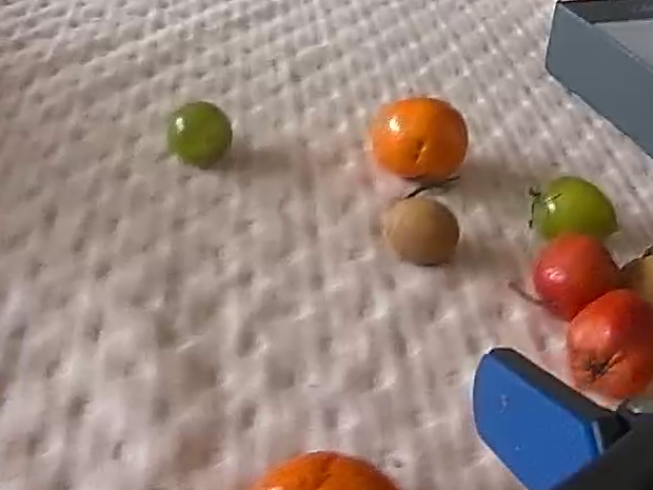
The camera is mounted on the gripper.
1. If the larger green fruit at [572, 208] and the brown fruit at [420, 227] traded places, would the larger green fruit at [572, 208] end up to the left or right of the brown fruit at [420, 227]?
Left
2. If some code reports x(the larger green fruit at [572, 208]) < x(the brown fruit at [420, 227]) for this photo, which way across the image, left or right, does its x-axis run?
Left
